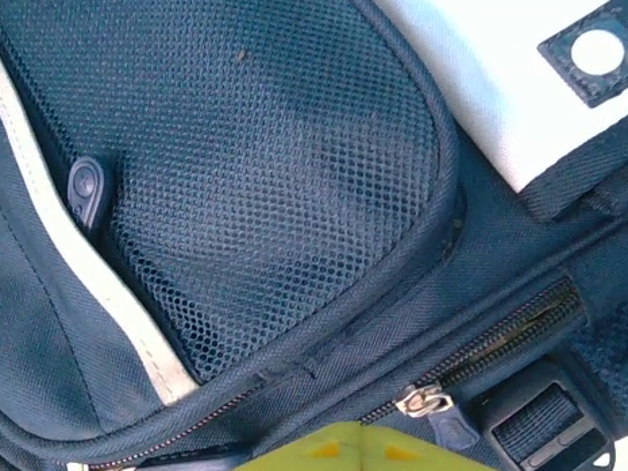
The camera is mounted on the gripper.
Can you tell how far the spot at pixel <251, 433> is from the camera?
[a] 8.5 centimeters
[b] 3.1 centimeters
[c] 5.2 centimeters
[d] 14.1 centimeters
d
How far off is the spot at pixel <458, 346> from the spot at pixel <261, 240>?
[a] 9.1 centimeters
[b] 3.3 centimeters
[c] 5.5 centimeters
c
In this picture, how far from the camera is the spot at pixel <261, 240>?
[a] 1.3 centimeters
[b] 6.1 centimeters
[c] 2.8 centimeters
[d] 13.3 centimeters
d
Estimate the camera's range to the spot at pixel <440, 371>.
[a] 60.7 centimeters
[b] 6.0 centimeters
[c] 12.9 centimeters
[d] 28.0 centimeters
c
